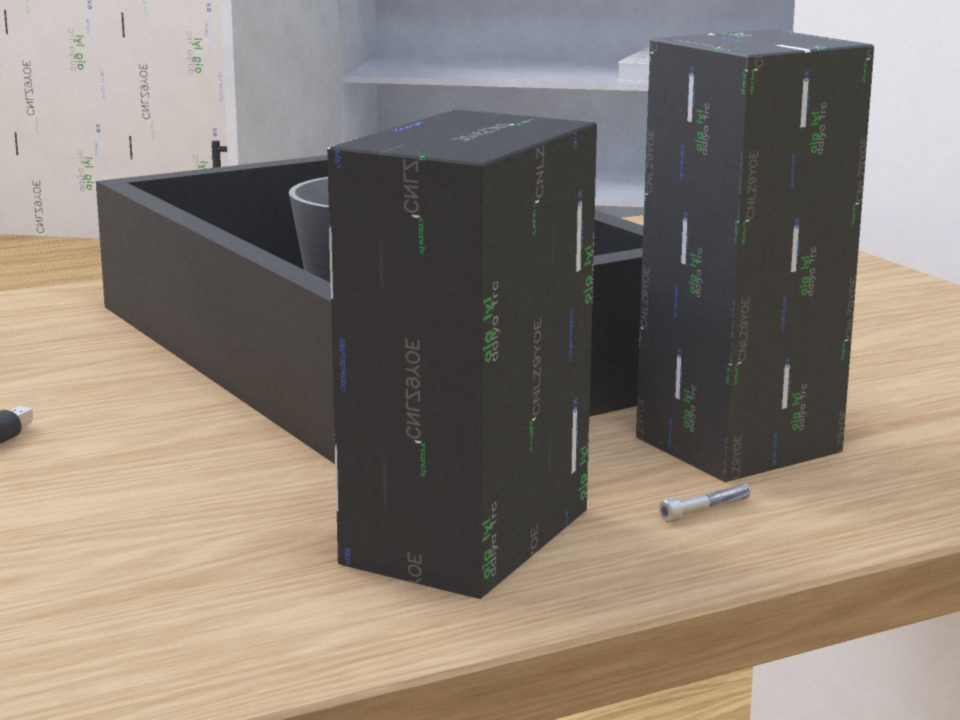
range to point x=662, y=209 ... 0.707 meters.
range to the bolt at x=701, y=502 ... 0.667 meters.
range to the box at x=461, y=343 ... 0.568 meters.
range to point x=734, y=182 ... 0.664 meters.
